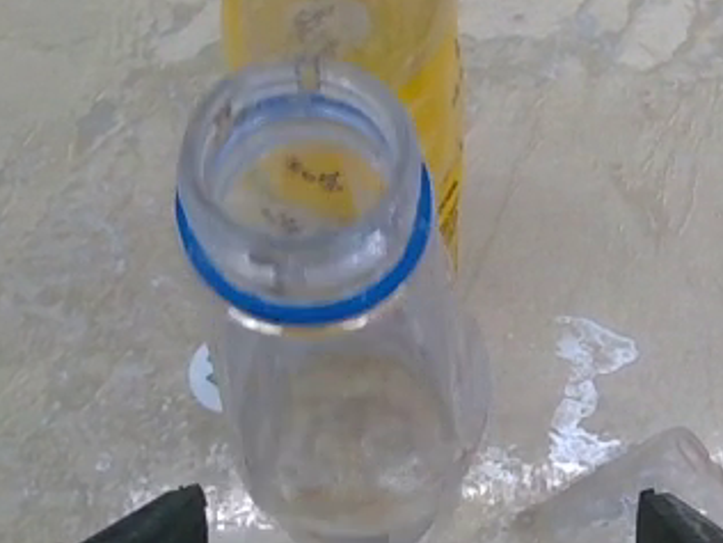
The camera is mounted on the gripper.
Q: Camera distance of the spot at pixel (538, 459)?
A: about 12.4 inches
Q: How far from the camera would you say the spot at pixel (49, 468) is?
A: about 12.7 inches
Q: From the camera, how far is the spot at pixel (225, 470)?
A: about 12.6 inches
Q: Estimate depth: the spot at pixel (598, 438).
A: about 12.4 inches
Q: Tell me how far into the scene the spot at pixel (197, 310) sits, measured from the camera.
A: about 13.3 inches
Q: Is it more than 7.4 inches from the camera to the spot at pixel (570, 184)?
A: yes
